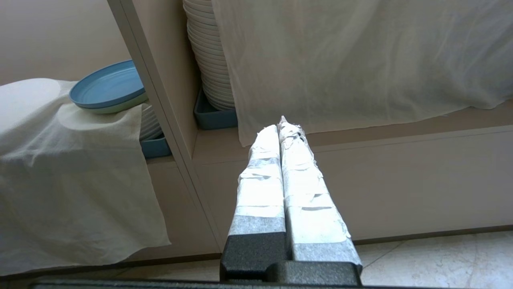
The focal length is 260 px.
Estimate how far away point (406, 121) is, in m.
0.488
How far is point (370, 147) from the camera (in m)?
0.471
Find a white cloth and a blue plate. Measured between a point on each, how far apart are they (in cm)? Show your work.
White cloth: at (81, 214), depth: about 52.3 cm
Blue plate: at (111, 85), depth: about 56.4 cm
Offset in the image plane: about 27.7 cm
Depth offset = 56.4 - 52.3 = 4.1 cm
Total distance = sqrt(offset in the image plane^2 + depth offset^2) = sqrt(27.7^2 + 4.1^2) = 28.0 cm
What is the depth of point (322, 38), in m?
0.435
